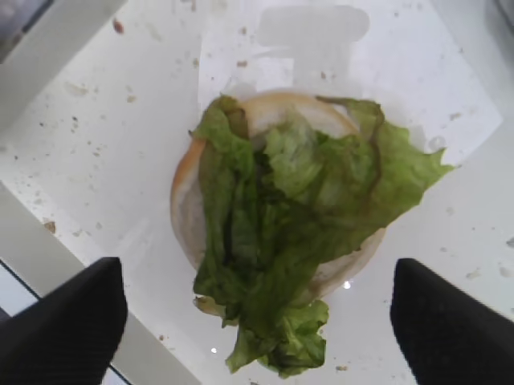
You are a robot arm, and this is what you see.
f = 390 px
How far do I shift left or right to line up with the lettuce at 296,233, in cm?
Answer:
Right 1.4 cm.
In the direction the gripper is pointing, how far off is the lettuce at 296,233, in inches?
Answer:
1.0 in.
